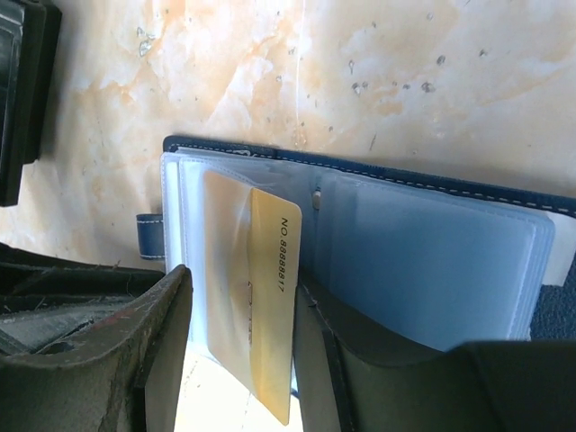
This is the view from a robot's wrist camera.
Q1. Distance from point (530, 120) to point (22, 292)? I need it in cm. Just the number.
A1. 20.0

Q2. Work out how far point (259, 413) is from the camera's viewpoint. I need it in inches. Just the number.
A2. 7.4

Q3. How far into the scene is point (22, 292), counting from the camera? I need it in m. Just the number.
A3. 0.163

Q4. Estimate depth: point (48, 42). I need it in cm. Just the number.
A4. 19.0

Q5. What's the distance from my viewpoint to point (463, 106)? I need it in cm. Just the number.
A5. 11.2

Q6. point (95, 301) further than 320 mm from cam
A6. No

